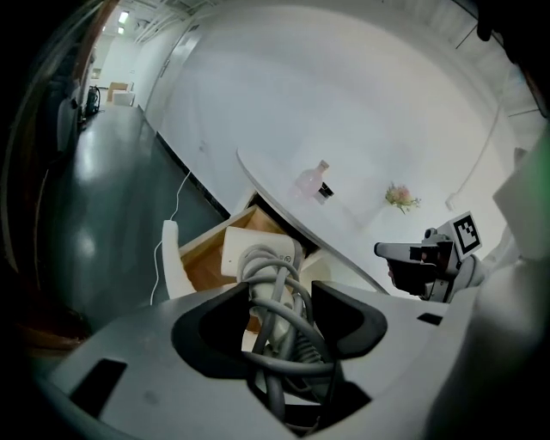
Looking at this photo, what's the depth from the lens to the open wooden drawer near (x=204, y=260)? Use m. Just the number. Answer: 0.286
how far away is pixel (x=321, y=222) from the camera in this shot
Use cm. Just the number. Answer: 27.7
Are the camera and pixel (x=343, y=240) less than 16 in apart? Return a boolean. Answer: true
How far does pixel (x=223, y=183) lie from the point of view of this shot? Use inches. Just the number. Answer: 41.1
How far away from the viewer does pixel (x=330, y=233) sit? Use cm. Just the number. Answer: 26.2
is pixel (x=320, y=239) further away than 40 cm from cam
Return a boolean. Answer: false
